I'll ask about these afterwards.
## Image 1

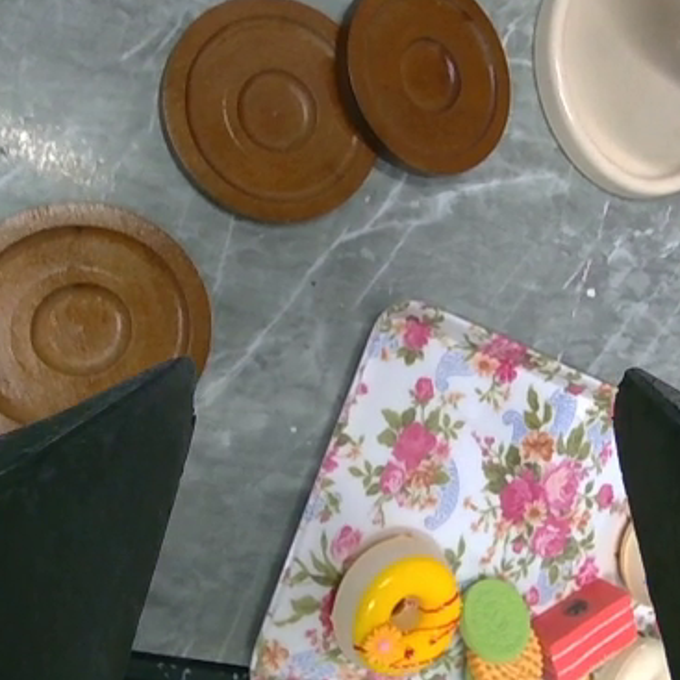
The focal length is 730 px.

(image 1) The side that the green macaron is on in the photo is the right.
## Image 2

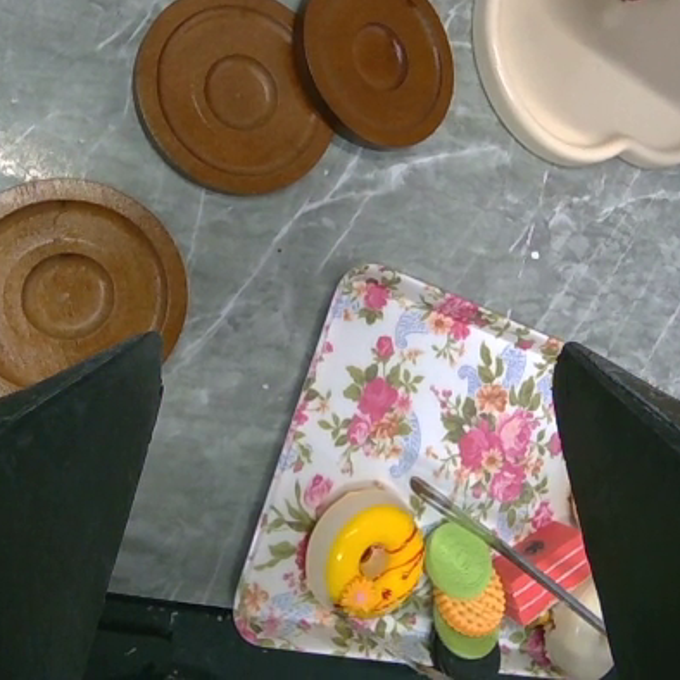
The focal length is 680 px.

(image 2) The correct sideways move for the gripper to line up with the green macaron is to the right.
